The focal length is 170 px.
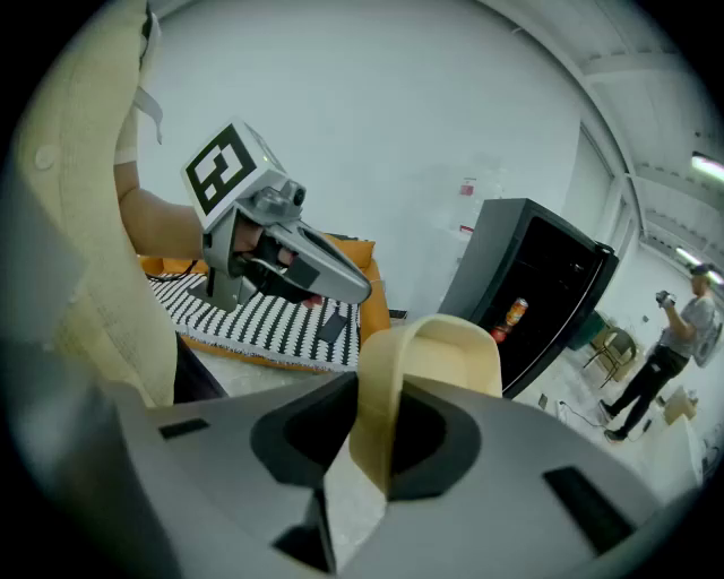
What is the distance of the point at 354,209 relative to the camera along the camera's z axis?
3.201ft

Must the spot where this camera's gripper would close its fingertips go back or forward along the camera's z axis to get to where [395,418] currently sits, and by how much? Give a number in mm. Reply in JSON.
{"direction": "back", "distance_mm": 28}

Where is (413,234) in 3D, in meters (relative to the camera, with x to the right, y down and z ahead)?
(0.312, -0.352, 1.051)

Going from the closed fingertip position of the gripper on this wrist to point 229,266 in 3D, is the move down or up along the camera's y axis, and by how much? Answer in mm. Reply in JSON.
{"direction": "up", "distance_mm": 71}

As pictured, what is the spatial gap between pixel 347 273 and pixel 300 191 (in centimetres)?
9.7

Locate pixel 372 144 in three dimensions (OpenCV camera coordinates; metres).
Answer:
(0.041, -0.785, 0.759)

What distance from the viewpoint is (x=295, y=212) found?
0.162 m

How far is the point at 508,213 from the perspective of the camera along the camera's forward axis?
0.394 m

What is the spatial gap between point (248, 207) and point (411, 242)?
1086mm

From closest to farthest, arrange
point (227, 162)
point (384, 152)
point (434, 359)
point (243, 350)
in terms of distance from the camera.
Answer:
1. point (227, 162)
2. point (434, 359)
3. point (243, 350)
4. point (384, 152)

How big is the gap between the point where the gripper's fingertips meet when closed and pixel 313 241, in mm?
138

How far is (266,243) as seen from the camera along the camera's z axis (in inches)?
4.98

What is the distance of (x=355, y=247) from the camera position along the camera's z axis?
0.932m

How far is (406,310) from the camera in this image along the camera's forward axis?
4.668 feet

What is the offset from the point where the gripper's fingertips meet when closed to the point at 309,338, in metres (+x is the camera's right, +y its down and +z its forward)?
(-0.229, 0.158, 0.578)

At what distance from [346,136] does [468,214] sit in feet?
2.602

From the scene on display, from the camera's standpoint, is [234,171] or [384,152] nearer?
[234,171]

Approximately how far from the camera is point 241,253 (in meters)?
0.130

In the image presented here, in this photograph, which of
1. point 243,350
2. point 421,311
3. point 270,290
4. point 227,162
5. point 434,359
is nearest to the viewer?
point 227,162

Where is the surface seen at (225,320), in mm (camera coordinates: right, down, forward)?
(-641, 146, 648)

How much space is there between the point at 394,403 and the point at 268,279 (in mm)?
155

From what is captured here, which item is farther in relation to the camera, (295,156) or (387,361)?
(295,156)

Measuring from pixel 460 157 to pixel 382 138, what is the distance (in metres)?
0.452

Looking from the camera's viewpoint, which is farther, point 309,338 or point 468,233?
point 468,233

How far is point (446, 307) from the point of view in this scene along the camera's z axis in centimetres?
78.2

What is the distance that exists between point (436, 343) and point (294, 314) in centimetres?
73.9

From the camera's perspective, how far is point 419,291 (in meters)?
1.263
